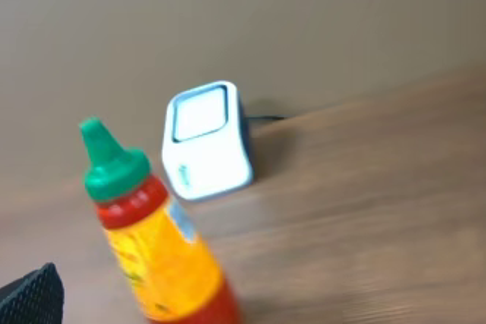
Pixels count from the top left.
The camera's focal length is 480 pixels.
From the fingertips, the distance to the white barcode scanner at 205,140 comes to 43.7 cm.
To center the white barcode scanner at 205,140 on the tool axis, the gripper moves 9.7 cm left and 16.7 cm down.
